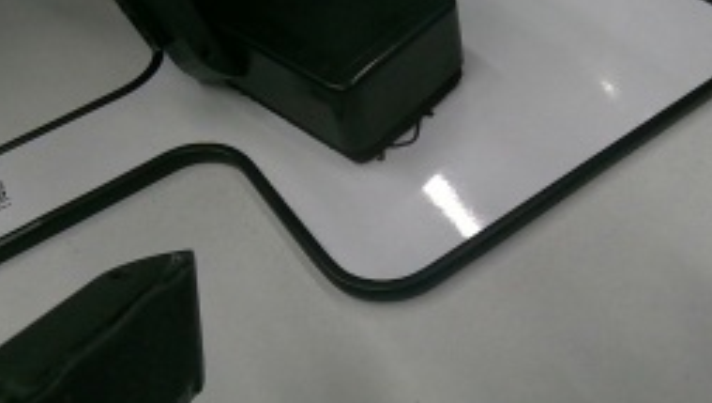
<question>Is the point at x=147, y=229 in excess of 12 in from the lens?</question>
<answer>No.</answer>
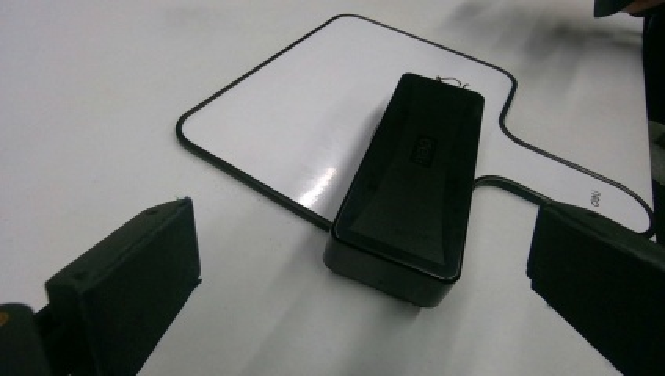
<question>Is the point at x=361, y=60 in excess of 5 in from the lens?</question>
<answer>Yes.</answer>
